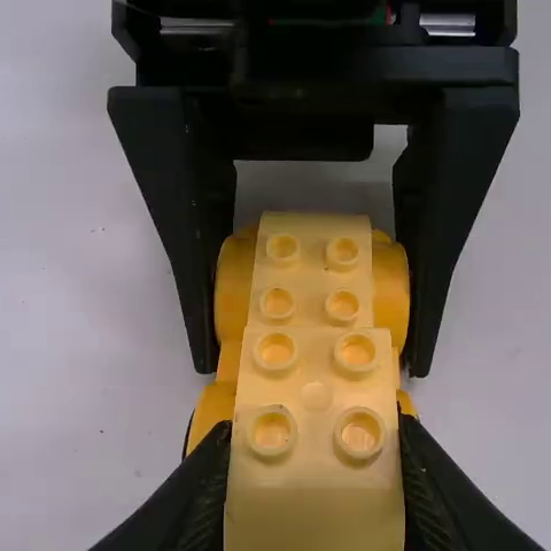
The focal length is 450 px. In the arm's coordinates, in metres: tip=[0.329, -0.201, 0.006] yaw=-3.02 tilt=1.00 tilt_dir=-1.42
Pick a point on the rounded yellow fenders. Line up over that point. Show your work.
Rounded yellow fenders: at (393, 293)
Where the gripper would land: (316, 442)
Offset right in the image ~ 0.021 m
Offset up in the image ~ 0.042 m
Image right, in the arm's axes = (cos(yaw), sin(yaw)) = (cos(-3.02), sin(-3.02)) = (-0.993, -0.121)
Image up, in the arm's axes = (-sin(yaw), cos(yaw)) = (0.121, -0.993)
Move = offset right * image right + offset up * image up = 0.021 * (-0.993, -0.121) + 0.042 * (0.121, -0.993) = (-0.016, -0.044) m
New position = tip + move = (0.329, -0.201) + (-0.016, -0.044) = (0.313, -0.245) m
Distance to move = sqrt((-0.016)**2 + (-0.044)**2) = 0.047 m
Lined up before moving (within 0.02 m)? 0.047 >= 0.02, so no
